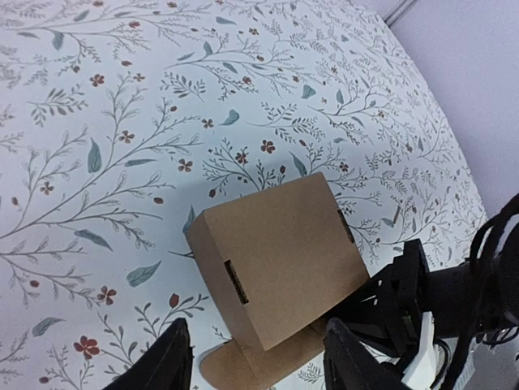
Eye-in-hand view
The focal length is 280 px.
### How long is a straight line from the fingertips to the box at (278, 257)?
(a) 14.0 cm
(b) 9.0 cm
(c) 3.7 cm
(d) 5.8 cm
(b) 9.0 cm

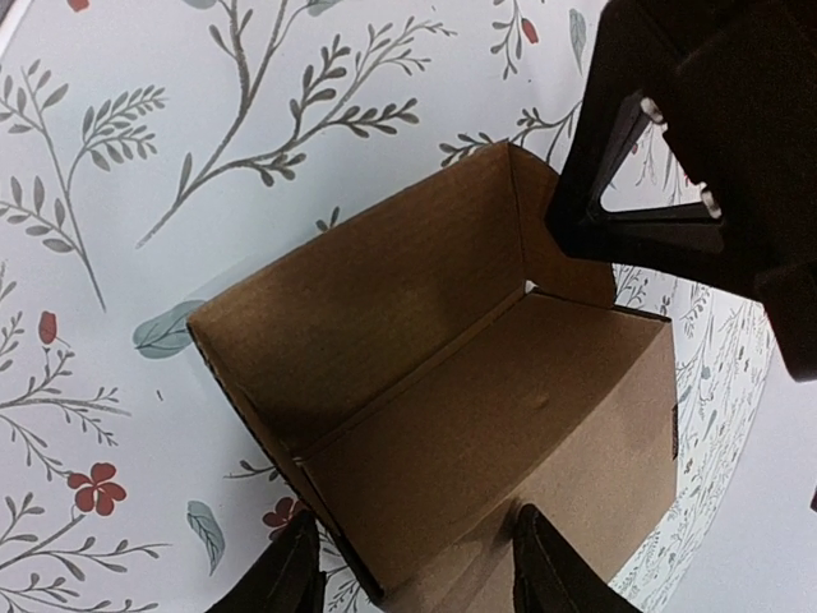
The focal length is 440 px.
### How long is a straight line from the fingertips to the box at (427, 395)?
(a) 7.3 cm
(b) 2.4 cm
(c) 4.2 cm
(c) 4.2 cm

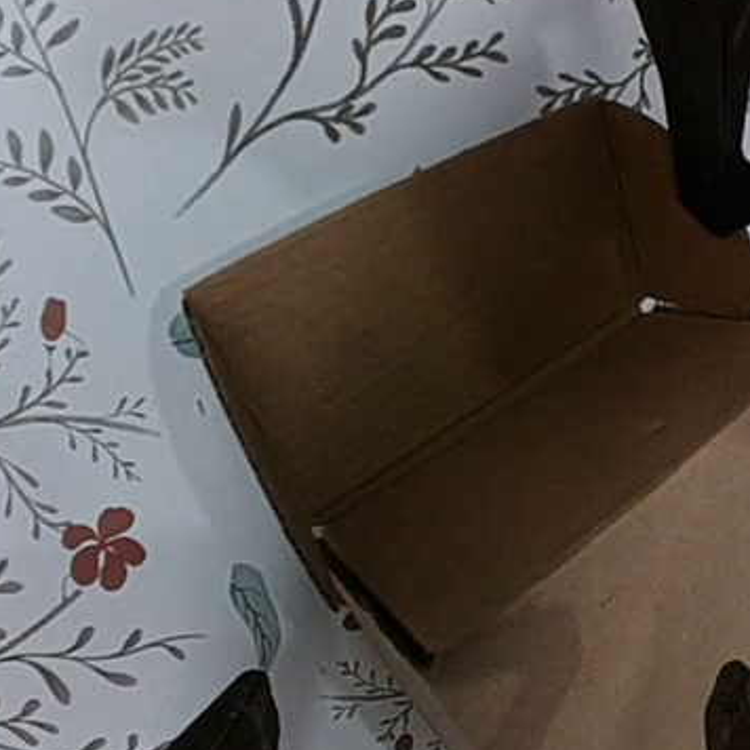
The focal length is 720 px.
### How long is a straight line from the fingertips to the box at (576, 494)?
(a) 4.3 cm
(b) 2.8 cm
(a) 4.3 cm

